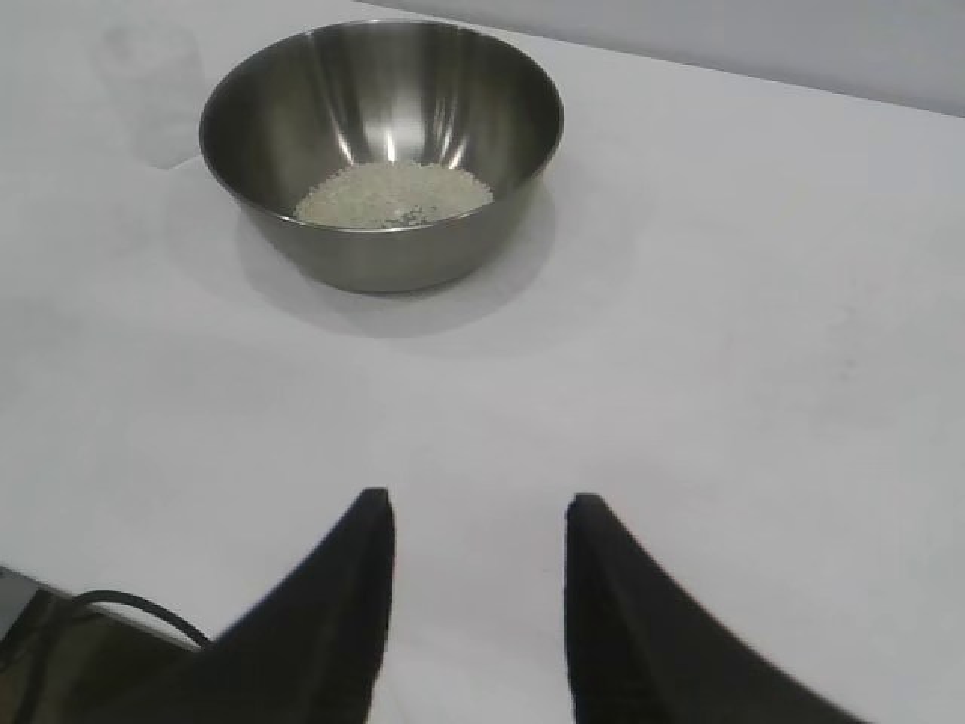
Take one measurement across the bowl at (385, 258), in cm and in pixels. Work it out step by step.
Real span ≈ 16.5 cm
Opposite edges: (202, 156), (552, 156)
Apparent span = 552 − 202 = 350 px
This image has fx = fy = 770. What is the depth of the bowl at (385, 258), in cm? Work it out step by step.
Depth = focal length × real span / apparent span = 770 × 16.5 / 350 = 36.3 cm
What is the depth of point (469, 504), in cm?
32.5
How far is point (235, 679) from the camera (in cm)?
6.9
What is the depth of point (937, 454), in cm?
34.6
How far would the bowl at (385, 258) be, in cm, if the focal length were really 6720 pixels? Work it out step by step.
Depth = focal length × real span / apparent span = 6720 × 16.5 / 350 = 316.8 cm
